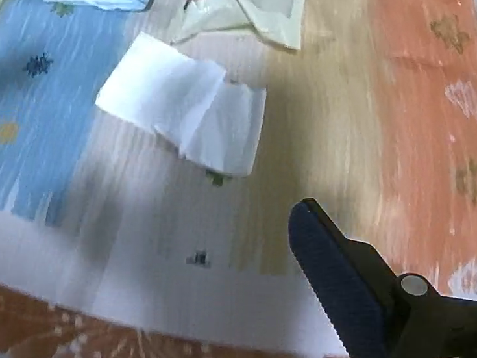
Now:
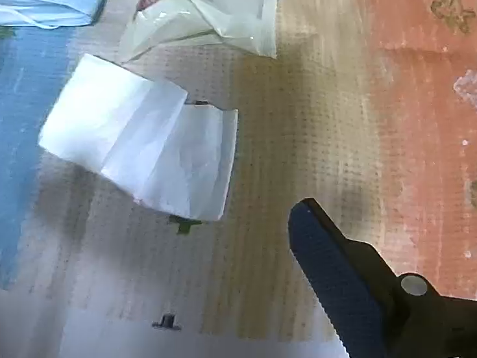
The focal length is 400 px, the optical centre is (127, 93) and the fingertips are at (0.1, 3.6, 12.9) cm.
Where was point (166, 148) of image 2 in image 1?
[206, 115]
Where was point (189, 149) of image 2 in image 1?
[225, 118]
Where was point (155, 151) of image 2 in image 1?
[197, 116]
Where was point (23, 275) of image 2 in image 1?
[71, 214]
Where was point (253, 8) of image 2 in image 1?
[284, 10]
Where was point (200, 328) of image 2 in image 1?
[228, 265]
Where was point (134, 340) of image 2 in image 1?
[168, 274]
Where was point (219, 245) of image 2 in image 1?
[246, 197]
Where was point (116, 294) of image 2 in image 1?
[156, 233]
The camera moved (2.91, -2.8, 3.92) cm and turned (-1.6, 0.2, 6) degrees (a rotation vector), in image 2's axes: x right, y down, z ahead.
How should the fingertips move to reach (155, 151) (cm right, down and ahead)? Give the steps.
Match in image 1: (197, 116)
Lens distortion: small
Without the rotation = (197, 116) rotated by (1.6, -0.2, -6) degrees = (197, 97)
Parallax in y = 97 - 151 = -54 px
Pixels from centre = 97 - 93 = 4 px
Depth = (focal length * move down - pixels from centre * move ahead) / parallax = (400 * (-2.8) - 4 * 3.92) / (-54) = (-1120 - 15.68) / (-54) = -1135.68 / (-54) = 21.0 cm
Right of the camera = (x - centre x) * depth / focal length = (155 - 127) * 21.0 / 400 = 1.5 cm
Down from the camera = (y - centre y) * depth / focal length = (151 - 93) * 21.0 / 400 = 3.0 cm
From the fingertips = (right, down, depth) - fingertips = (1.5, 3.0, 21.0) - (0.1, 3.6, 12.9) = (1.4, -0.6, 8.1) cm
Between the fingers? no
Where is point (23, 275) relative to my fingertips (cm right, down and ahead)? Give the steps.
Match in image 1: (71, 214)
Lens distortion: too large to triangulate
Depth by eye ≈ 19.3 cm
Right of the camera ≈ -5.6 cm
Down from the camera ≈ 9.8 cm
From the fingertips = (right, down, depth) - fingertips = (-5.6, 9.8, 19.3) - (0.1, 3.6, 12.9) = (-5.7, 6.2, 6.4) cm
Between the fingers? no
